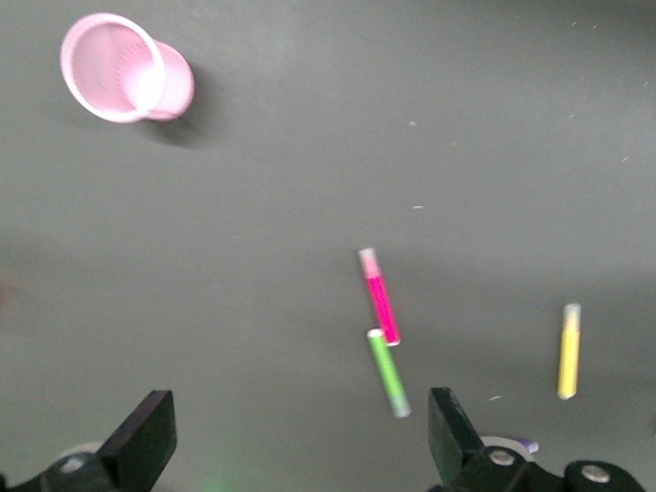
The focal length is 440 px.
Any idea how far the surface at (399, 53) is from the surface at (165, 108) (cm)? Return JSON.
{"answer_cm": 25.6}
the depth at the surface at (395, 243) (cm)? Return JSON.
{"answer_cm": 53.0}
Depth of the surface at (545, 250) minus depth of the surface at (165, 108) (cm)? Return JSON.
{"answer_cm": 8.6}
